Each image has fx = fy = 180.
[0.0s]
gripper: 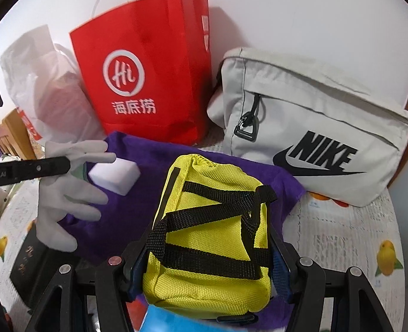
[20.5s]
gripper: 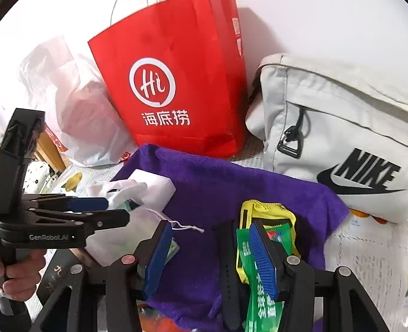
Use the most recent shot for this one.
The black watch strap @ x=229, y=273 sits 17.5 cm from the camera.
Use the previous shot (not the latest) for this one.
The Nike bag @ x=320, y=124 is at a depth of 19.2 cm.
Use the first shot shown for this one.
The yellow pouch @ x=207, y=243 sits 9.1 cm from the camera.
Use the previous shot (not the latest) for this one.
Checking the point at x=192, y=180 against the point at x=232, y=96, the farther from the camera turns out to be the point at x=232, y=96.
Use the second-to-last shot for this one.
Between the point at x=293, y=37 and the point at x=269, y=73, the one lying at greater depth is the point at x=293, y=37.
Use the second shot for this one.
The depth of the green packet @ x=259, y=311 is 11.7 cm.
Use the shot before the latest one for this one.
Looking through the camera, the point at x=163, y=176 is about 28.9 cm away.
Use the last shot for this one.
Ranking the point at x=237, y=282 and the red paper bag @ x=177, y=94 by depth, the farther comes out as the red paper bag @ x=177, y=94.
